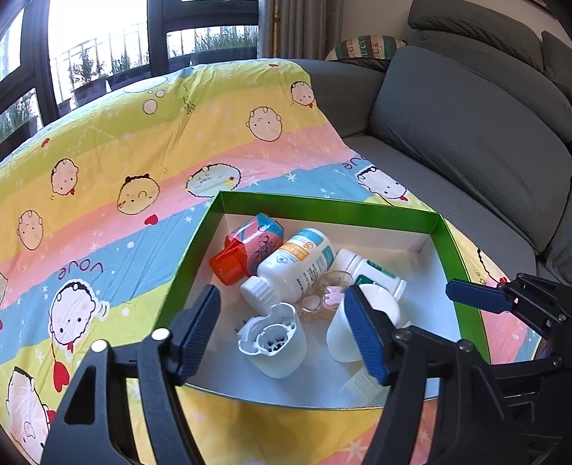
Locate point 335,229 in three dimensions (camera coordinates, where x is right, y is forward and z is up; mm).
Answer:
(59, 270, 4)

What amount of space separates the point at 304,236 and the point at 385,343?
0.541ft

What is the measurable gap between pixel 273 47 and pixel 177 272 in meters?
1.03

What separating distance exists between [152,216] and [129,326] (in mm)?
189

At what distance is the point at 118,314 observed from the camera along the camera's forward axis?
208mm

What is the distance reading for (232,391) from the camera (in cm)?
16.6

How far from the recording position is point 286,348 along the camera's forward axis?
0.513 feet

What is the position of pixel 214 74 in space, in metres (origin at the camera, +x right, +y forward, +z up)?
(-0.158, 0.398, 0.345)

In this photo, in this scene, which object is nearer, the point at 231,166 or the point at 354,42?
the point at 231,166

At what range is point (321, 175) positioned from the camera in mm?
417

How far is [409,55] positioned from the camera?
47.4 centimetres

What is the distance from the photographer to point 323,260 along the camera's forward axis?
224 mm

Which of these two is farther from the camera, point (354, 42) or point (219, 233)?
point (354, 42)

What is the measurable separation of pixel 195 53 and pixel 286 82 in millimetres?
812

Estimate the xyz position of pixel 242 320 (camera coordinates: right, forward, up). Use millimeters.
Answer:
(-45, 218, -89)

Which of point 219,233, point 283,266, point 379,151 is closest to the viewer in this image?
point 283,266

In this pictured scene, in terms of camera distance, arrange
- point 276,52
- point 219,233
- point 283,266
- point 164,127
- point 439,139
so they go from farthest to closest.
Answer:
point 276,52 → point 439,139 → point 164,127 → point 219,233 → point 283,266

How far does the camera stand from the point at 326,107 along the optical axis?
0.56 m

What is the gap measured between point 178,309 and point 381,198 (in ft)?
1.19

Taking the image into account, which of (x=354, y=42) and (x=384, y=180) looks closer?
(x=384, y=180)

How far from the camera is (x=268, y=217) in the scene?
0.25 metres

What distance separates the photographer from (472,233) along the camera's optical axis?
34.9cm

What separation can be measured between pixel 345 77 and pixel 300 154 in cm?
37.0
